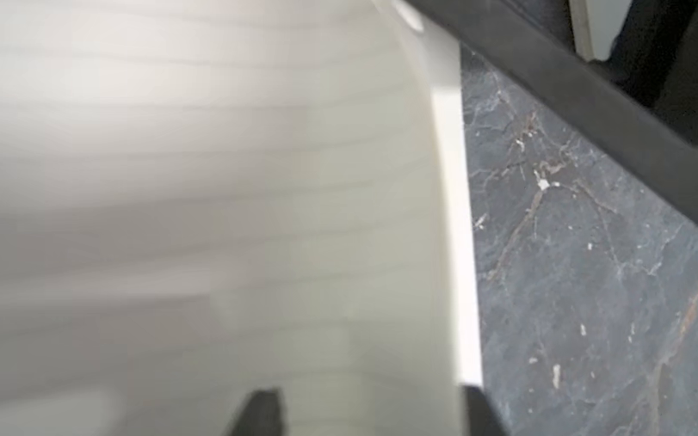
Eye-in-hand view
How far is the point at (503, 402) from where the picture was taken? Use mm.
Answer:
~173 millimetres
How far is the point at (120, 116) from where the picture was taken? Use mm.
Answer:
~98 millimetres
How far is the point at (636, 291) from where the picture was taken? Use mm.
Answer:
~220 millimetres
